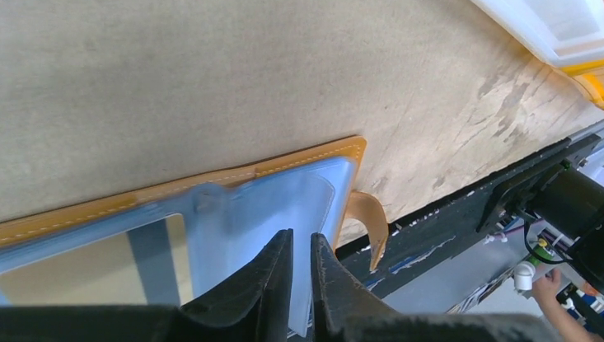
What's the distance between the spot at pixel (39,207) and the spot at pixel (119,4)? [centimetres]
6.4 cm.
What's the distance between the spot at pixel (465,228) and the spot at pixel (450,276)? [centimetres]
13.3 cm.
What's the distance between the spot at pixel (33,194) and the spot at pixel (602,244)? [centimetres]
42.5 cm.
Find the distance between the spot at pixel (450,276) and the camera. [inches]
18.0 in.
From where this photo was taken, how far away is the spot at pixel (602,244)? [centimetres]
31.7 cm.
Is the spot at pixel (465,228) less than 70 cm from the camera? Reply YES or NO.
YES.
